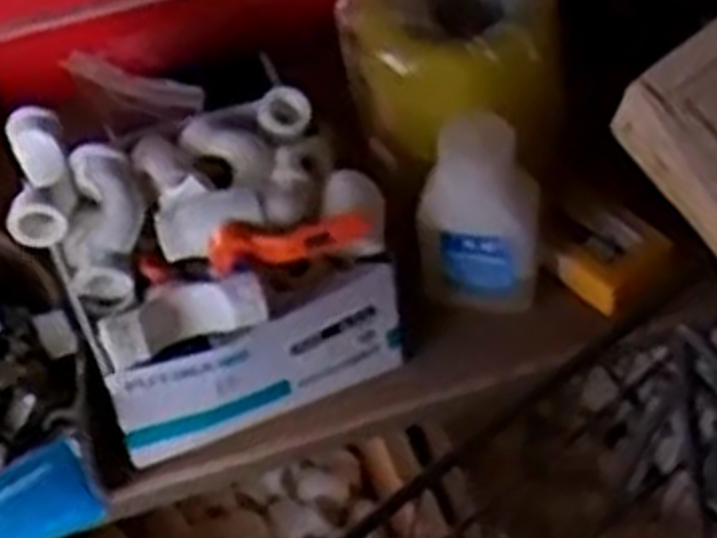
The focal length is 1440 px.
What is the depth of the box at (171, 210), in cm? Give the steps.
Edges: (5, 223), (385, 223)
Actual size ≈ 25.3 cm
Apparent size = 385 - 5 = 380 px
Distance = focal length × actual size / apparent size = 1440 × 25.3 / 380 = 95.9 cm
